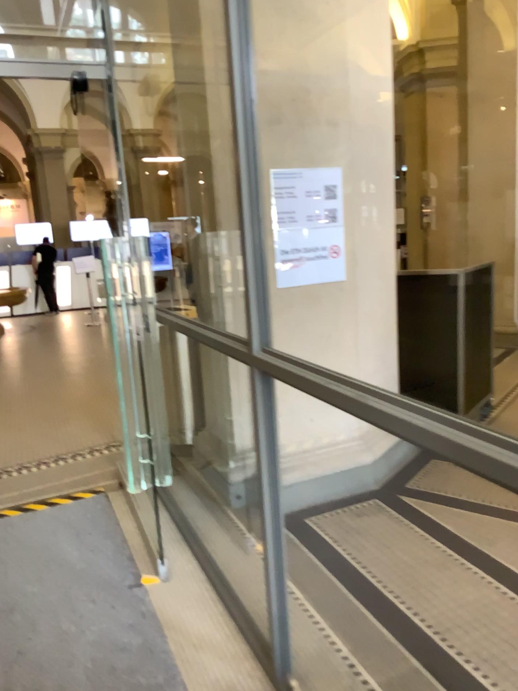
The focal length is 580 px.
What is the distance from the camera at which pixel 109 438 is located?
4.57m

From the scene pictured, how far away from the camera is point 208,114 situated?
3029mm

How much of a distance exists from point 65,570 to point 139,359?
1.09m

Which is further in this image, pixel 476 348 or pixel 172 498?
pixel 476 348

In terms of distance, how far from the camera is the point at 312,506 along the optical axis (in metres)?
3.24

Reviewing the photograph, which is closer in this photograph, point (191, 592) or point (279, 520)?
point (279, 520)

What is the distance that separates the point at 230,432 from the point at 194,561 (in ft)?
3.13

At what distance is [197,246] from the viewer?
3.33 m

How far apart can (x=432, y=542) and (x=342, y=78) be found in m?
2.44

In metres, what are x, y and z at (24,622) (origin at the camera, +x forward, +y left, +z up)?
(2.40, 0.97, -1.14)

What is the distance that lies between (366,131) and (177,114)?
107 cm

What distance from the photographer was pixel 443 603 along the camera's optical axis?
234cm

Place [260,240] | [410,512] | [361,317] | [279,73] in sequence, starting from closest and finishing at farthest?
1. [260,240]
2. [279,73]
3. [410,512]
4. [361,317]

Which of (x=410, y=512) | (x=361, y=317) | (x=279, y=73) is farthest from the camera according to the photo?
(x=361, y=317)

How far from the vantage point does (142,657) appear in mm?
2121

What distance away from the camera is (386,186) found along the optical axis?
340 cm

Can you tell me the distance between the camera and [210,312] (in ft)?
11.1

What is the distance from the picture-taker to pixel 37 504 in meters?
3.50

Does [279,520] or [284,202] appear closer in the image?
[279,520]

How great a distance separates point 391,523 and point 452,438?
224cm

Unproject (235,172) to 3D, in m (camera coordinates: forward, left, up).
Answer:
(1.68, 0.07, 0.50)

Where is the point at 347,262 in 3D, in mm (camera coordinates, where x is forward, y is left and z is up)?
(3275, -502, 467)

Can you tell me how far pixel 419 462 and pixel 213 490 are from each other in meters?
1.31
